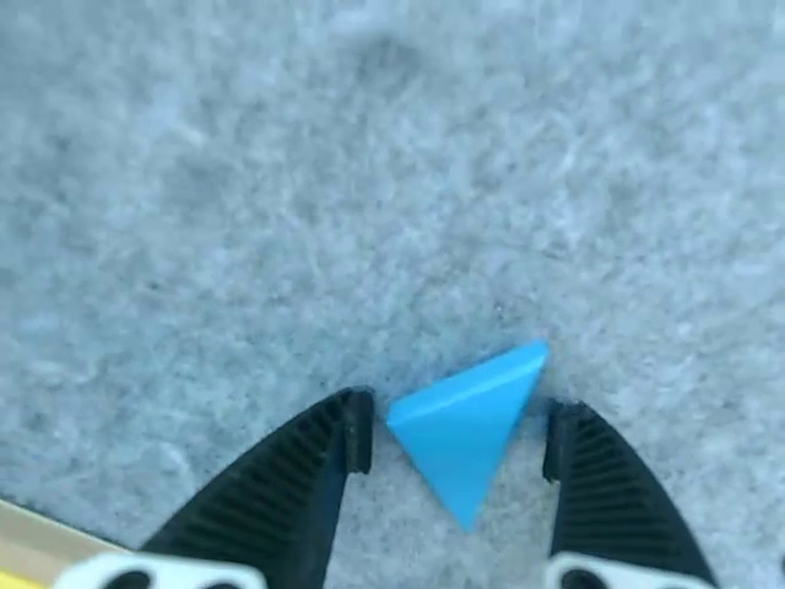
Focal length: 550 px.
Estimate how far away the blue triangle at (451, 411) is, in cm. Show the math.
Physical size: about 2.1 cm
Edge pixels: (412, 394), (508, 437)
Size in pixels = sqrt((508 - 412)^2 + (437 - 394)^2) = 105 px
Distance from the camera = focal length * physical size / size in pixels = 550 * 2.1 / 105 = 11.0 cm
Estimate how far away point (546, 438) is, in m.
0.12
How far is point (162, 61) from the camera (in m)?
0.09
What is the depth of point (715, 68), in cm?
8.6
